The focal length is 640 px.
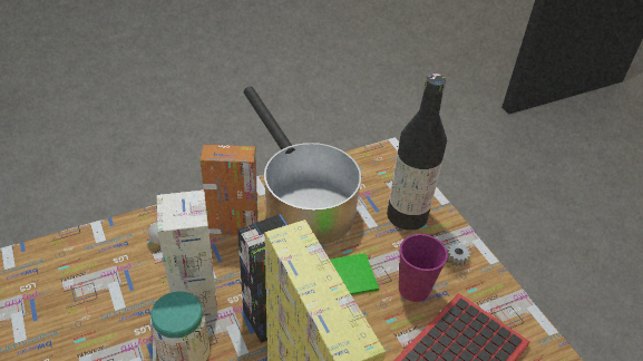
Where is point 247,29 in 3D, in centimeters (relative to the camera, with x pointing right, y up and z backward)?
(-33.5, 68.7, -289.4)

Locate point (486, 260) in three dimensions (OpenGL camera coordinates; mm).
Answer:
(286, -138, -1115)

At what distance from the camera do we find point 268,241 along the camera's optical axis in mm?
736

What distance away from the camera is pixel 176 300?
0.889 metres

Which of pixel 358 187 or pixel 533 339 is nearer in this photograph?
pixel 533 339

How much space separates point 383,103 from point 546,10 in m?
0.667

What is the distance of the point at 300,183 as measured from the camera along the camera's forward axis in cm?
122.5

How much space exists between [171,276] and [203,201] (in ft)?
0.415

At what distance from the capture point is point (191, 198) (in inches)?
35.21

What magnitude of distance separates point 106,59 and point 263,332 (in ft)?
6.722

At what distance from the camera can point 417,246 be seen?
40.71 inches

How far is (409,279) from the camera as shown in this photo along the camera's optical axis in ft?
3.279

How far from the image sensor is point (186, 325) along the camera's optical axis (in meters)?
0.860

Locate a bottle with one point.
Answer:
[419, 161]

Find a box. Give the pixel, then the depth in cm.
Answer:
(230, 187), 104.4 cm

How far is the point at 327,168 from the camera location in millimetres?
1205

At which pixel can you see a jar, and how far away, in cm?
(179, 332), 85.3 cm

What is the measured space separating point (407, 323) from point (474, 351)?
0.360 feet
